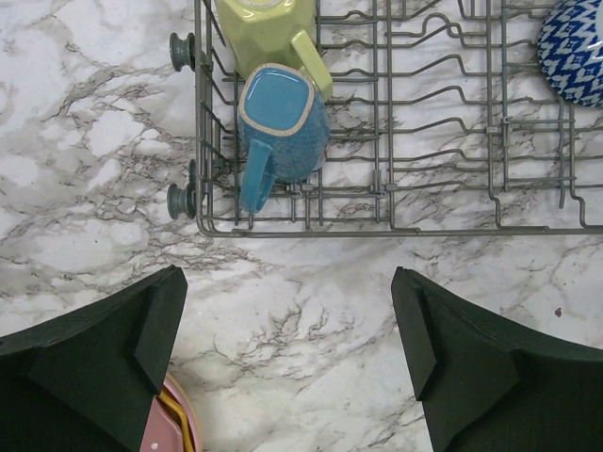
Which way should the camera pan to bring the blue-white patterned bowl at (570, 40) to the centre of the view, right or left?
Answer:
right
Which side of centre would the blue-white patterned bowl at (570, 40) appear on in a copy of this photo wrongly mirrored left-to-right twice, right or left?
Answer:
right
